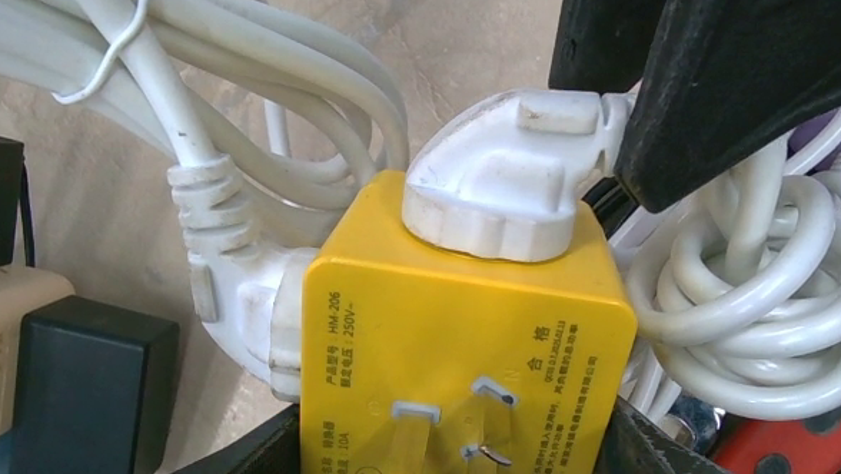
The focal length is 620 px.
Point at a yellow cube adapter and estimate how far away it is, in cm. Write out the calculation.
Position in the image: (465, 350)
Opposite edges: (302, 332), (620, 377)
Span in pixels = sqrt((620 - 302)^2 + (377 - 332)^2) = 321 px
True span: about 5.8 cm
Depth = focal length * true span / span in pixels = 620 * 5.8 / 321 = 11.2 cm
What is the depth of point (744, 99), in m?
0.096
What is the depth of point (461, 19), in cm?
27.0
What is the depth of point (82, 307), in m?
0.235
